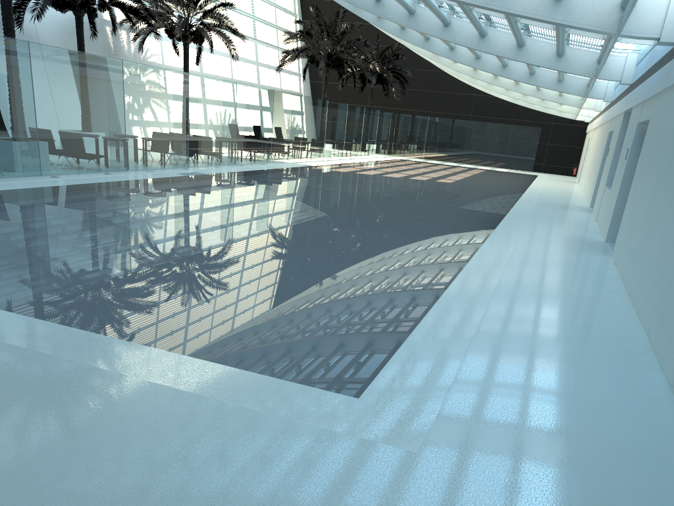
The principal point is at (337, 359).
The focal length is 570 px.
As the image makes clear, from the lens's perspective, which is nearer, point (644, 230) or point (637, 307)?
point (637, 307)

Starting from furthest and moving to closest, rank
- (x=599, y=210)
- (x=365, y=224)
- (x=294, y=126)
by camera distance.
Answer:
(x=294, y=126), (x=599, y=210), (x=365, y=224)

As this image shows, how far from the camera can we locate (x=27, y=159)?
12.3 metres

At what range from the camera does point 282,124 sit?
22.9 metres

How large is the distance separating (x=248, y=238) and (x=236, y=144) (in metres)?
12.7

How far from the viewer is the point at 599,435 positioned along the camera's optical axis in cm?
374

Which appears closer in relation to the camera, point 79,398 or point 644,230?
point 79,398

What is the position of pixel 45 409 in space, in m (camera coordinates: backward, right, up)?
(-3.38, -1.71, -0.29)

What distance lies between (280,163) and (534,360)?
20337 mm

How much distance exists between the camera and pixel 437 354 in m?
4.92

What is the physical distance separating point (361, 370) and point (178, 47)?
2529cm

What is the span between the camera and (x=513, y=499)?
117 inches

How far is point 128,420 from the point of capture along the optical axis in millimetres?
3355

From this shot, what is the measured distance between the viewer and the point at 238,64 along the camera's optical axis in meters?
31.4

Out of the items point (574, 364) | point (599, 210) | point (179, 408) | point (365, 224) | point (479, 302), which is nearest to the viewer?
point (179, 408)

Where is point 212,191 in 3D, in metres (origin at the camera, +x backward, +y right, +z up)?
(-13.48, -2.91, 3.95)

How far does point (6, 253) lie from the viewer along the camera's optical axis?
666cm

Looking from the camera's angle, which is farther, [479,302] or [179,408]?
[479,302]

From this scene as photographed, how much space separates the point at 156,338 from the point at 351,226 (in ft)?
21.9

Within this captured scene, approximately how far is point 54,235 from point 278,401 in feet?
18.2

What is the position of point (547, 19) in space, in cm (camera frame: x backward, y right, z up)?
(-852, 313, 505)

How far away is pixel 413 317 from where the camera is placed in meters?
5.87

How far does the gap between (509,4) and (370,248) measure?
4177 mm
